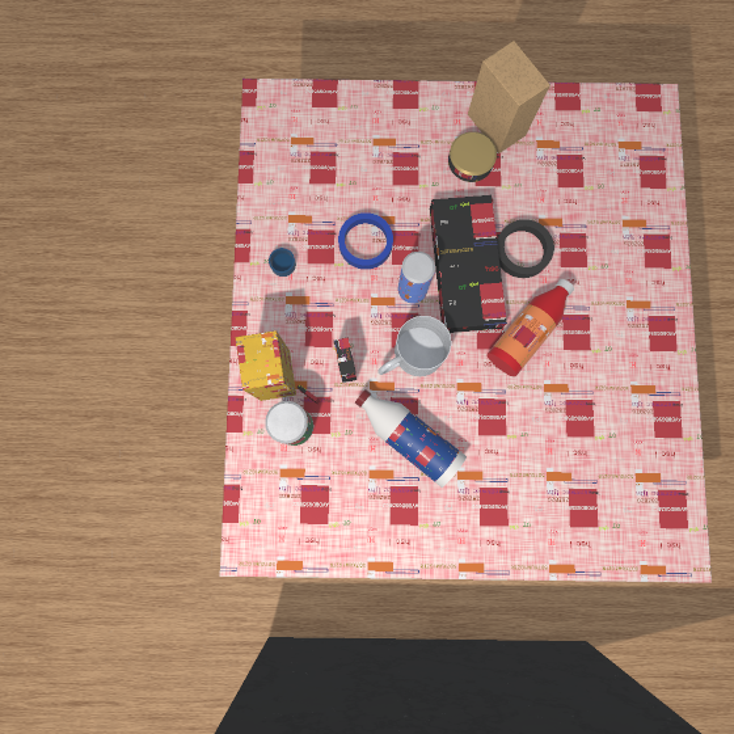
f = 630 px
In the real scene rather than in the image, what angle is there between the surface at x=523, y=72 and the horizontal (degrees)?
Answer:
0°
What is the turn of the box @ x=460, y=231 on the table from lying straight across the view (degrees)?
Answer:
85°
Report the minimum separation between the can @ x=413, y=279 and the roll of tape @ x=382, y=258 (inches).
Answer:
2 inches
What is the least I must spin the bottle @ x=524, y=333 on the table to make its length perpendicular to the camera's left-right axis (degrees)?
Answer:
39°
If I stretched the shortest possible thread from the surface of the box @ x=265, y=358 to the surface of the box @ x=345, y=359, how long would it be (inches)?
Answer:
3 inches
